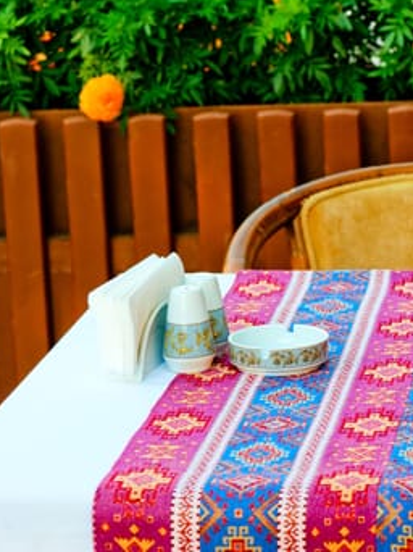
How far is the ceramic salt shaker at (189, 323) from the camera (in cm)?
205.9
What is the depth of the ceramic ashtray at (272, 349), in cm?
204.9
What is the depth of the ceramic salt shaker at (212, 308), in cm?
215.6
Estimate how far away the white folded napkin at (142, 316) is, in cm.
203.1
